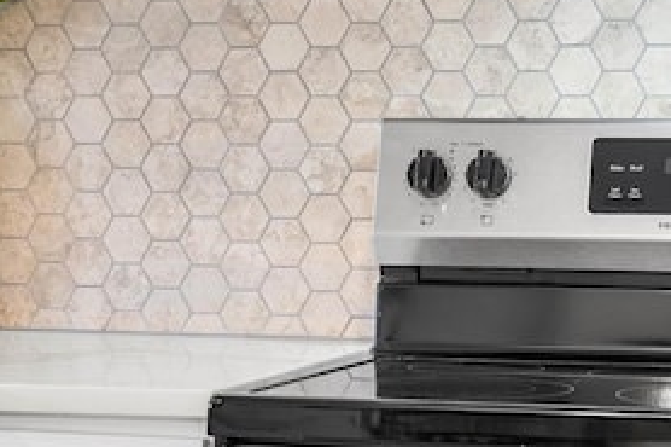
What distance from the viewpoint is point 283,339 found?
2.47 meters

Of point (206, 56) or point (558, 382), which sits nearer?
point (558, 382)

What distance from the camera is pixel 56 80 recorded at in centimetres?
255

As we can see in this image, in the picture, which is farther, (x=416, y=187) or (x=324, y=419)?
(x=416, y=187)

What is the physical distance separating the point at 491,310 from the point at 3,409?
2.01ft

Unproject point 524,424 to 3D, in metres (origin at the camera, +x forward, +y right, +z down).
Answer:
(1.76, 0.17, 0.18)

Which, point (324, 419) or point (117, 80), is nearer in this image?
point (324, 419)

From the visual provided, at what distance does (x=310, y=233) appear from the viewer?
2458 millimetres

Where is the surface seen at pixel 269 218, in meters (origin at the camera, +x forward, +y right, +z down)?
(2.48, -0.08, -0.01)

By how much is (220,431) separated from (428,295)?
20.1 inches

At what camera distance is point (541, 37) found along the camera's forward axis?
2.37 metres

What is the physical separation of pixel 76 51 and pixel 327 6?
34 centimetres

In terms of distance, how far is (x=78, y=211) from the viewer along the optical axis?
256 centimetres

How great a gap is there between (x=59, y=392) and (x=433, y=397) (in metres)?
0.37

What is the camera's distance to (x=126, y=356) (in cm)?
224

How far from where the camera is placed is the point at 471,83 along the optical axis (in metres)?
2.39

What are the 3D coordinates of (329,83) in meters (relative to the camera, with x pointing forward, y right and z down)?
(2.44, -0.01, -0.17)

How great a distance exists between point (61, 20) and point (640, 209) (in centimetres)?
80

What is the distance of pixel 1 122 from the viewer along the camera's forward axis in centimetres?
258

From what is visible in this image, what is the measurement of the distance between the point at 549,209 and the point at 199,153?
0.49 meters

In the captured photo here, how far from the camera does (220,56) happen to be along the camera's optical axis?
97.8 inches
